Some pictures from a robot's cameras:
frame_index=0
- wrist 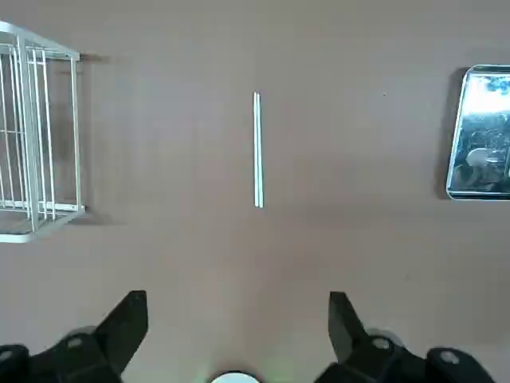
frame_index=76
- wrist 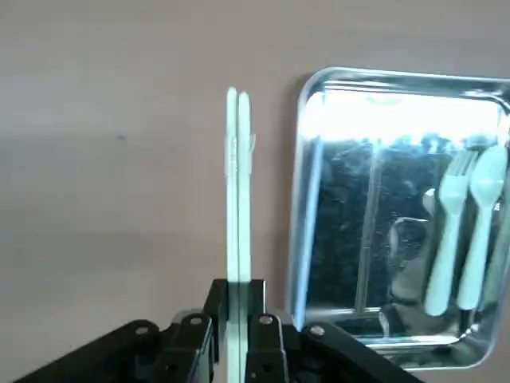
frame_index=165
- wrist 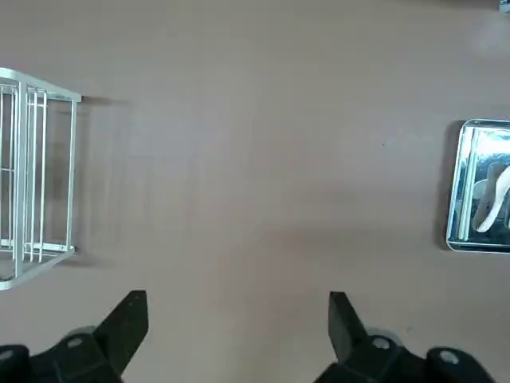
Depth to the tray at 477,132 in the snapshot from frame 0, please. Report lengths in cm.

61.7 centimetres

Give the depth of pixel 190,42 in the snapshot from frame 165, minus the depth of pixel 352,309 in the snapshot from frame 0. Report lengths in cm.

46.7 centimetres

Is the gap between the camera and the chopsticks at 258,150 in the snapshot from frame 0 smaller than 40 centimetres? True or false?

false

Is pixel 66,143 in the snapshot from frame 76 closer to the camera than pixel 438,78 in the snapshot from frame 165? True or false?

true

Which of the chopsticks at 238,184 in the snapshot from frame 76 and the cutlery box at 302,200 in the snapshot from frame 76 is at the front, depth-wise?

the chopsticks

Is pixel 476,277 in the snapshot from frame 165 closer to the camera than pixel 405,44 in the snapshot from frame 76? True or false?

false

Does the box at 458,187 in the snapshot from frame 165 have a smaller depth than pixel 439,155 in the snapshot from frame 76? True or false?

false

